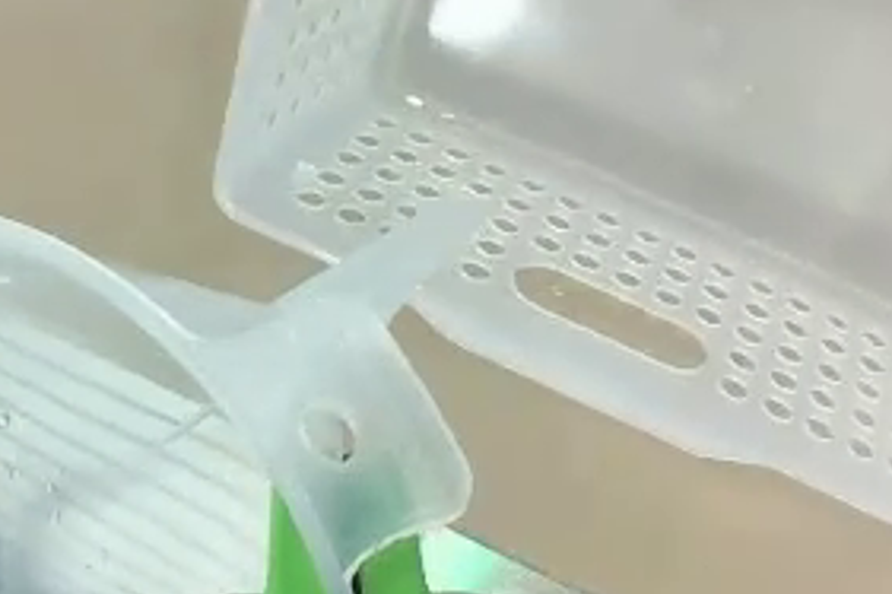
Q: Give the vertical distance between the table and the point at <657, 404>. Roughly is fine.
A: 76 mm
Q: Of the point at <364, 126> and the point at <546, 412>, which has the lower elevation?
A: the point at <546, 412>
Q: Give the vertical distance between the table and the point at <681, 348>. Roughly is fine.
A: 40 mm
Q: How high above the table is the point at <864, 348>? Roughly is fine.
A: 20 mm
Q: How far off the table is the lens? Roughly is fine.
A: 311 mm
